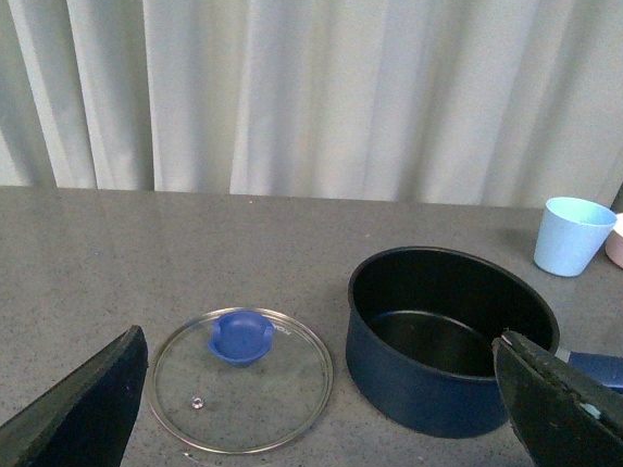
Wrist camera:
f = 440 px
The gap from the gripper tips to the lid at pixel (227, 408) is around 29.6 centimeters.
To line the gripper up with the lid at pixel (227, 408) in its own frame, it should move 5.0 centimeters to the left and 23.1 centimeters down.
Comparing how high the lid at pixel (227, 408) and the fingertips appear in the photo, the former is lower.
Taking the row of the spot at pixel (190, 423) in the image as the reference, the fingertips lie above it.
